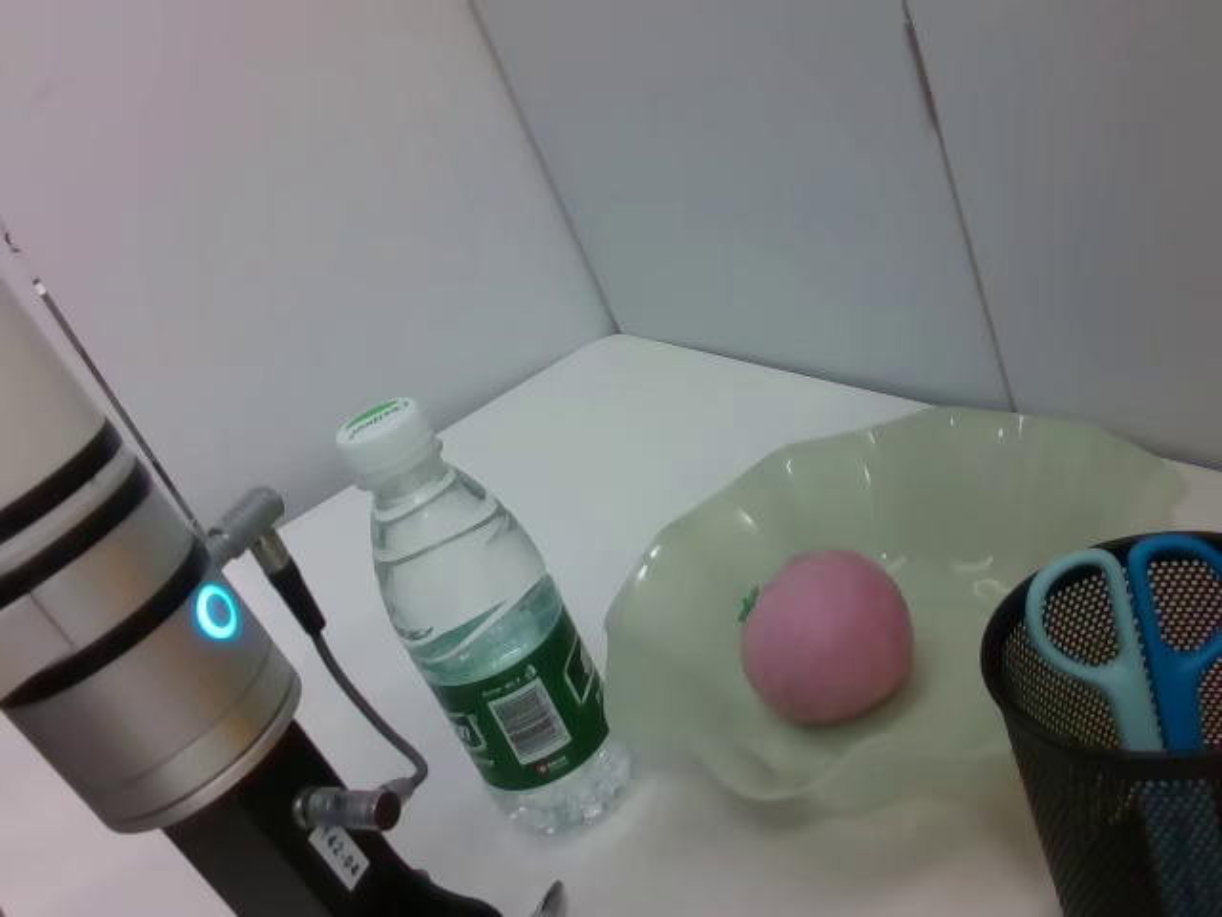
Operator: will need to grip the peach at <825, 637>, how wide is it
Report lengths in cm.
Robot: It's about 6.6 centimetres across.
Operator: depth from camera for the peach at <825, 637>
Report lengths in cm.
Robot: Maybe 41.9 centimetres.
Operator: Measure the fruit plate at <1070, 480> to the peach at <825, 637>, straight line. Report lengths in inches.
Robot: approx 4.9 inches
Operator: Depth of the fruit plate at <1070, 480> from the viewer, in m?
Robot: About 0.461 metres from the camera.
